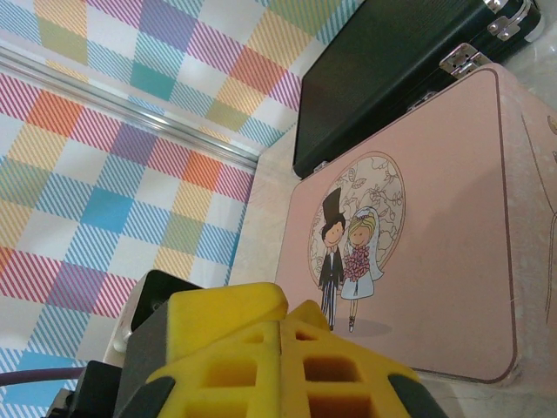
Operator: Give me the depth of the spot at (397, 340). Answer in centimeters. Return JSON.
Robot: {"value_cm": 19.4}
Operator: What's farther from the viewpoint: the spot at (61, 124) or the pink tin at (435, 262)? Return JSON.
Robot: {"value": "spot at (61, 124)"}
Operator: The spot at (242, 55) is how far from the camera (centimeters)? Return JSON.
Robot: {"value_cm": 61.5}
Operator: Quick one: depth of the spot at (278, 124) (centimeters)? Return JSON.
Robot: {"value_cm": 78.0}
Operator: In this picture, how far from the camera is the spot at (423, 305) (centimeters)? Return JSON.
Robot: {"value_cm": 18.6}
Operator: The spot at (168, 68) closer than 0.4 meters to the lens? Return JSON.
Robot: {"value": false}
